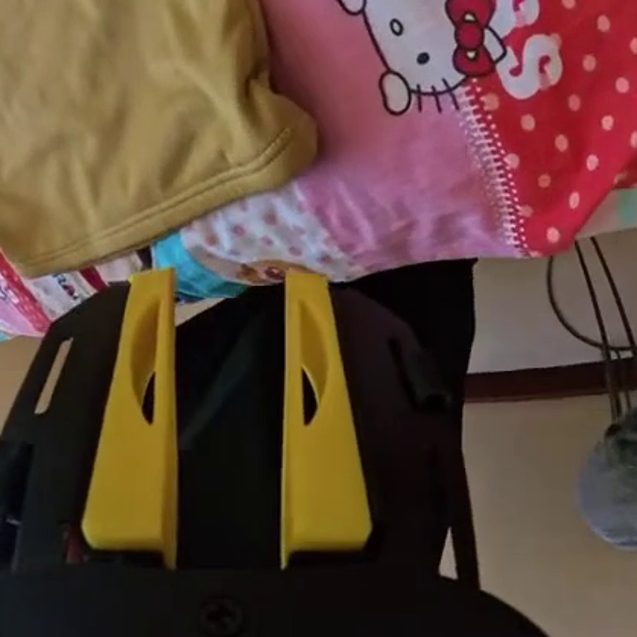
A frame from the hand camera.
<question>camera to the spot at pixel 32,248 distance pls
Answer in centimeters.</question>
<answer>32.7cm</answer>
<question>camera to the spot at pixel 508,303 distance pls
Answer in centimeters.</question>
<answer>87.1cm</answer>
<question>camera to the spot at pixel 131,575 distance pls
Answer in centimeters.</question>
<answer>4.7cm</answer>
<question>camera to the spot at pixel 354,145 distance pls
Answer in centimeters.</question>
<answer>19.9cm</answer>
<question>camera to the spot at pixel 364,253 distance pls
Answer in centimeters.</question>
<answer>25.0cm</answer>
